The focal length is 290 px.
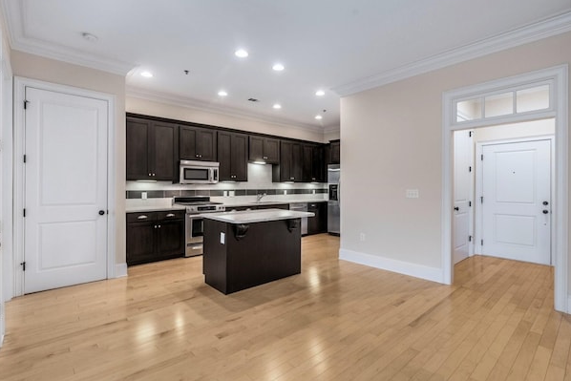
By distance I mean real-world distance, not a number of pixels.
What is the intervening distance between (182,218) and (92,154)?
1813 millimetres

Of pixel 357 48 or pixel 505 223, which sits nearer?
pixel 357 48

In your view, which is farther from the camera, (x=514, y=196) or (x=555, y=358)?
(x=514, y=196)

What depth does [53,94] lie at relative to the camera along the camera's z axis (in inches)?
142

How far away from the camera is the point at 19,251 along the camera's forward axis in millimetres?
3437

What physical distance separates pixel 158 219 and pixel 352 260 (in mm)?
3344

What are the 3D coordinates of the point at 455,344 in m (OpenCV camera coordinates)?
(1.40, 1.26, 2.40)

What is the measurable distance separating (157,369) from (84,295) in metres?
2.00

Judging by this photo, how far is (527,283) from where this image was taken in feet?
12.7

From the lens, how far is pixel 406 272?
167 inches

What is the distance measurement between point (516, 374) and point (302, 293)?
6.63 feet

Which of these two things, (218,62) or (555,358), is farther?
(218,62)

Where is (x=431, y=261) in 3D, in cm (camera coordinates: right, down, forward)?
(199, 97, 400)

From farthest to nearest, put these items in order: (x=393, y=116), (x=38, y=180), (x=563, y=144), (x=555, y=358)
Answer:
(x=393, y=116) > (x=38, y=180) > (x=563, y=144) > (x=555, y=358)

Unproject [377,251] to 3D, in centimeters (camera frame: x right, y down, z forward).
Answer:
(145, 96, 461)

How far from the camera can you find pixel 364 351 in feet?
7.51

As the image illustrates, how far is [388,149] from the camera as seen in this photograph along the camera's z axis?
176 inches

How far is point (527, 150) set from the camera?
16.0 ft

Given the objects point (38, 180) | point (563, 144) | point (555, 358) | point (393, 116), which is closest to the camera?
point (555, 358)

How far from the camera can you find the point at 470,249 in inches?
210

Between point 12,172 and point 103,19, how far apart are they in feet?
6.69

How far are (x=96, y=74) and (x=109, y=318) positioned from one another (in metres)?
3.08

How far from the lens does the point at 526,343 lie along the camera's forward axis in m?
2.41
